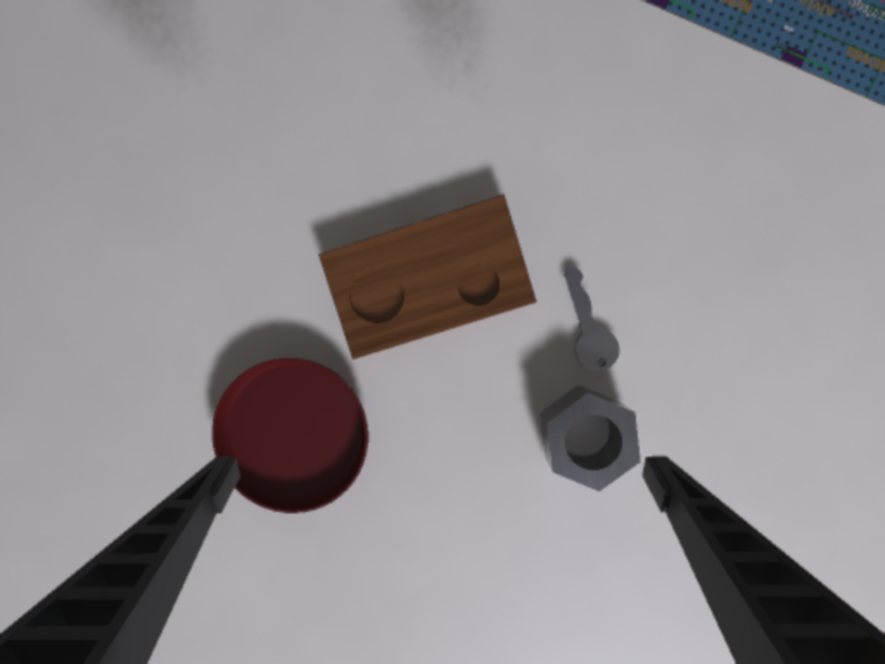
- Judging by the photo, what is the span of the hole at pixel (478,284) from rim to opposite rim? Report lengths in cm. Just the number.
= 1.9
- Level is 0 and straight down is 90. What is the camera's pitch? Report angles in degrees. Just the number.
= 85
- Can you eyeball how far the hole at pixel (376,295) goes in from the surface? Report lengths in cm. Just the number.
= 0.3
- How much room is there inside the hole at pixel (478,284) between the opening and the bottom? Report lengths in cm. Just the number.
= 0.4
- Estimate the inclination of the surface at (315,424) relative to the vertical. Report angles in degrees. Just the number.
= 90
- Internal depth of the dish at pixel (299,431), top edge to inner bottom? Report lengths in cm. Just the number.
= 0.9
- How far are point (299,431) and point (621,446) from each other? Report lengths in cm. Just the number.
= 14.8
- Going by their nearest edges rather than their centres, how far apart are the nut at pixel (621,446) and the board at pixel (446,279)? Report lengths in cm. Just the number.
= 4.4
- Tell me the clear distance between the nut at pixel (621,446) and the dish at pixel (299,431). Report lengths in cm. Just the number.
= 8.0
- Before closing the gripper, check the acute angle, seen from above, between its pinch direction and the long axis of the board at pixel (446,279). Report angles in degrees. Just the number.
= 17
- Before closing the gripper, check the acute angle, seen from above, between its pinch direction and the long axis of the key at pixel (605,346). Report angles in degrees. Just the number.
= 81
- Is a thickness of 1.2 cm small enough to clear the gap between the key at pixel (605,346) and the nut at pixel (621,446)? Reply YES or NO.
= NO
